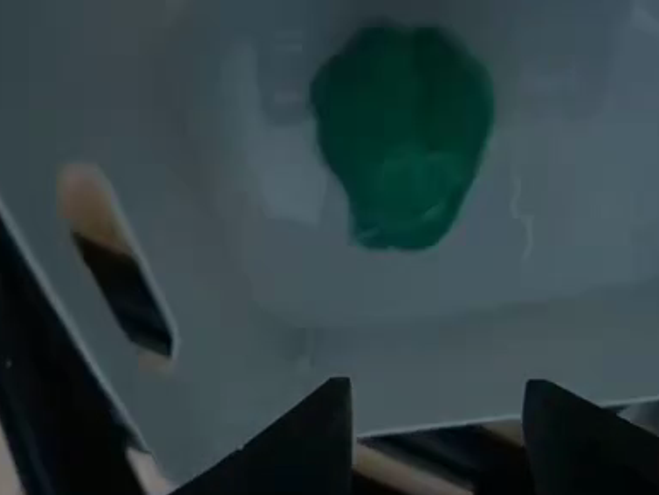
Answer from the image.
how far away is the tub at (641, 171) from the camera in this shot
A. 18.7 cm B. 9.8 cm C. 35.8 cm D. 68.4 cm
A.
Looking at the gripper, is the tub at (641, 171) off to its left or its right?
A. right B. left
A.
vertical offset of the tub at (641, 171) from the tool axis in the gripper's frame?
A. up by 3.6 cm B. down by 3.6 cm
A.
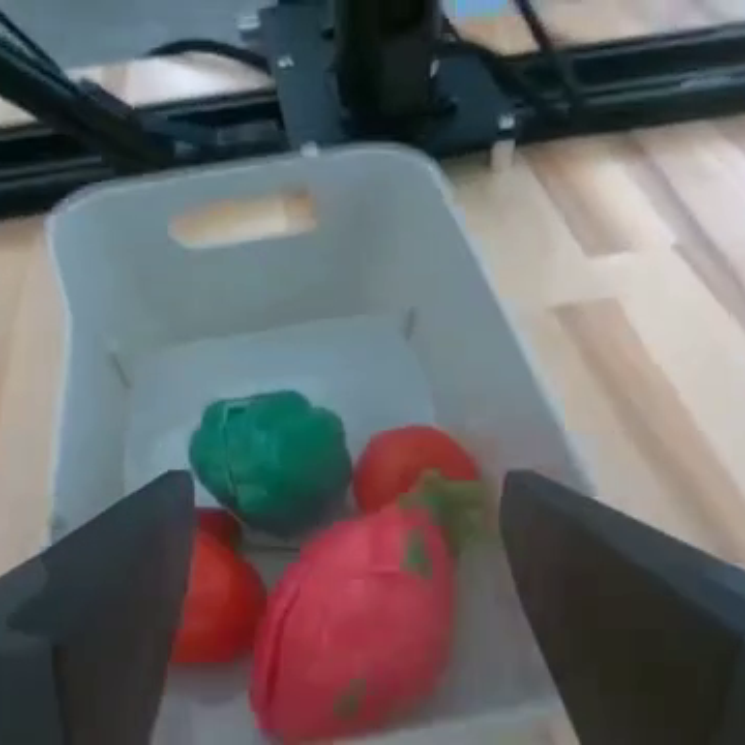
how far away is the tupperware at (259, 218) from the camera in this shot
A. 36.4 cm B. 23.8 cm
A.
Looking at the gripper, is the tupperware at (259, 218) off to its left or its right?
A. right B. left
B.
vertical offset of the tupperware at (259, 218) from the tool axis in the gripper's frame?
Up by 0.8 cm
